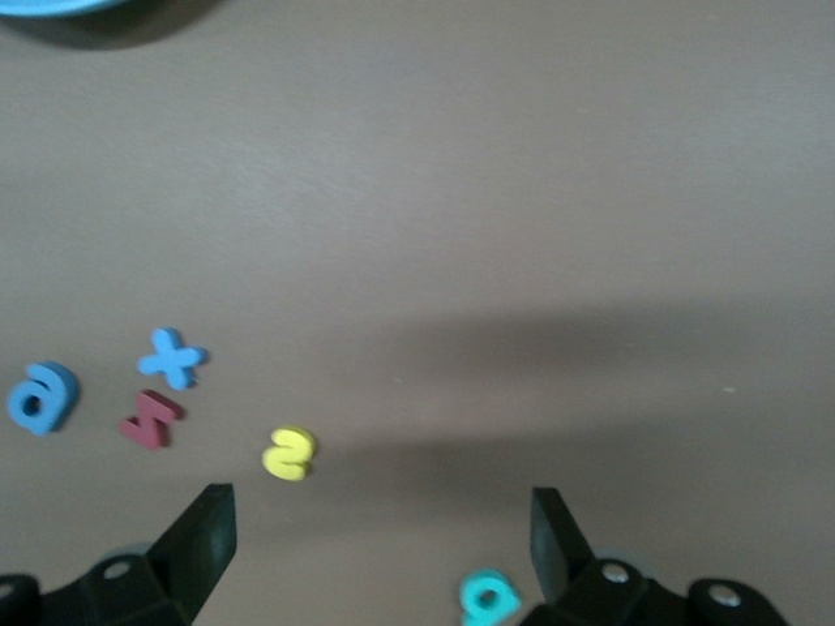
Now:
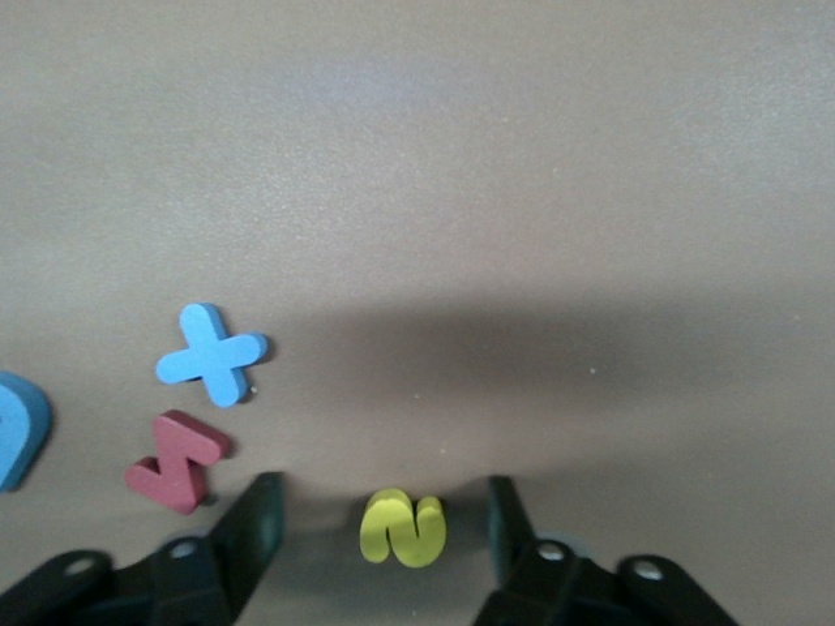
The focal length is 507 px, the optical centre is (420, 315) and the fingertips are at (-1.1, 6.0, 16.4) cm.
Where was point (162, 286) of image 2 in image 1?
[142, 315]
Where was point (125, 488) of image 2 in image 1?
[120, 434]
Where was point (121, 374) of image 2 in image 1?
[118, 366]
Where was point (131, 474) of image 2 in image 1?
[123, 425]
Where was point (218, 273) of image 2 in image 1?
[176, 309]
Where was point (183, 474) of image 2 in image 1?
[153, 428]
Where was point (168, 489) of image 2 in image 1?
[144, 436]
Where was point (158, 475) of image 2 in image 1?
[138, 427]
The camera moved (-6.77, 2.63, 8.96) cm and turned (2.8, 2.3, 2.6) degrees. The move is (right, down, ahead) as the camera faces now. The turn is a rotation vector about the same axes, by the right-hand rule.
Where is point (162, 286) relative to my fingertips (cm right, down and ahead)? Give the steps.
Match in image 1: (142, 315)
Lens distortion: small
Corrected for the turn = (142, 315) rotated by (-2.8, -2.3, -2.6) degrees = (115, 353)
Shift in y = 353 - 286 = 67 px
Pixels from centre = 353 - 315 = 38 px
Depth = (focal length · move down - pixels from centre · move ahead) / shift = (507 · 2.63 - 38 · 8.96) / 67 = (1333.41 - 340.48) / 67 = 992.93 / 67 = 14.8 cm
Right of the camera = (x - centre x) · depth / focal length = (162 - 420) · 14.8 / 507 = -7.5 cm
Down from the camera = (y - centre y) · depth / focal length = (286 - 315) · 14.8 / 507 = -0.8 cm
Offset = (right, down, depth) - fingertips = (-7.5, -0.8, 14.8) - (-1.1, 6.0, 16.4) = (-6.4, -6.8, -1.6) cm
Between the fingers? no
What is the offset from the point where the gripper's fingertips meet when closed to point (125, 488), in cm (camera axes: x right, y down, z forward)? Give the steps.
Match in image 1: (120, 434)
Lens distortion: small, but there's too little parallax to triangulate reliably
Depth by eye ≈ 15.2 cm
Right of the camera ≈ -9.0 cm
Down from the camera ≈ 5.3 cm
Offset = (right, down, depth) - fingertips = (-9.0, 5.3, 15.2) - (-1.1, 6.0, 16.4) = (-7.9, -0.7, -1.2) cm
Between the fingers? no
